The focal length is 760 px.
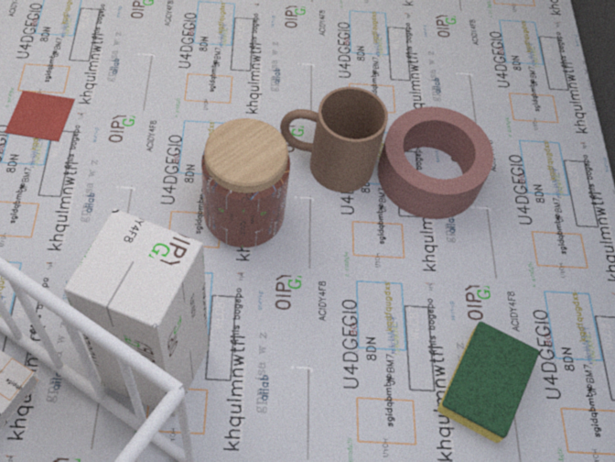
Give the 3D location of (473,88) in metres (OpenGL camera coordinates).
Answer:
(0.196, 0.168, -0.906)

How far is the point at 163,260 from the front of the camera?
0.526 m

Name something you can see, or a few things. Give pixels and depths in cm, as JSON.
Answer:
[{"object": "box", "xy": [144, 301], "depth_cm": 50.9}, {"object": "tile", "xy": [39, 115], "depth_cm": 82.6}, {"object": "sponge", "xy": [489, 382], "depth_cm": 69.4}]

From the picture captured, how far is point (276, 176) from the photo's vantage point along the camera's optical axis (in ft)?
2.236

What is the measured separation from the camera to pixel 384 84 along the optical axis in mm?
897

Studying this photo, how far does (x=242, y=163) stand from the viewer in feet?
2.236

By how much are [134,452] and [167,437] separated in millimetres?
200

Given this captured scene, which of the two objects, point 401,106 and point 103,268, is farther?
point 401,106

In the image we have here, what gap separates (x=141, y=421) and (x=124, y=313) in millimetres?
161

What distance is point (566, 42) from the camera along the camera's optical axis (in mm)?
959

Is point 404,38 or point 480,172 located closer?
point 480,172

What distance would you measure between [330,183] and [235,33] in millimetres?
249

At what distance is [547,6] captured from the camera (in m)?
0.989

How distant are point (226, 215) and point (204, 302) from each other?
124 millimetres

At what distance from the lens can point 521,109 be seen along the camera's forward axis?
896mm

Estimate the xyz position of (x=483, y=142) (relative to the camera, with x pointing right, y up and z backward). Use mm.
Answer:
(184, 93, -804)

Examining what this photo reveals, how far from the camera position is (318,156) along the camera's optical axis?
784mm

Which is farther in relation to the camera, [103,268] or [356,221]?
[356,221]
